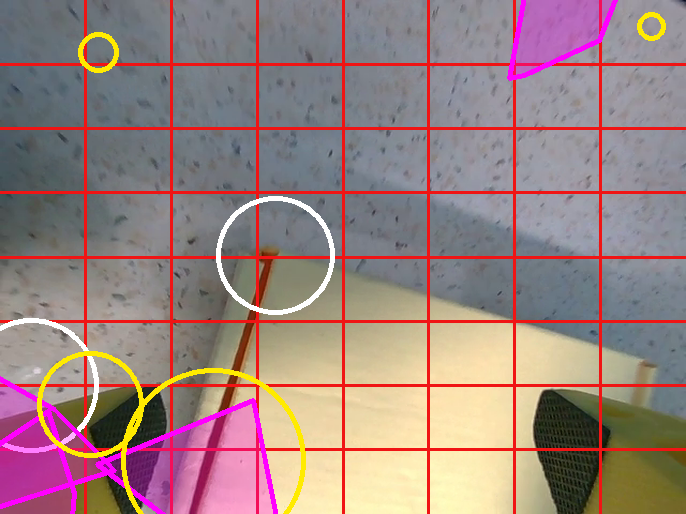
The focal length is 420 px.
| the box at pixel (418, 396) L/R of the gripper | right |
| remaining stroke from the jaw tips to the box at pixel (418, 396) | 2.4 centimeters |
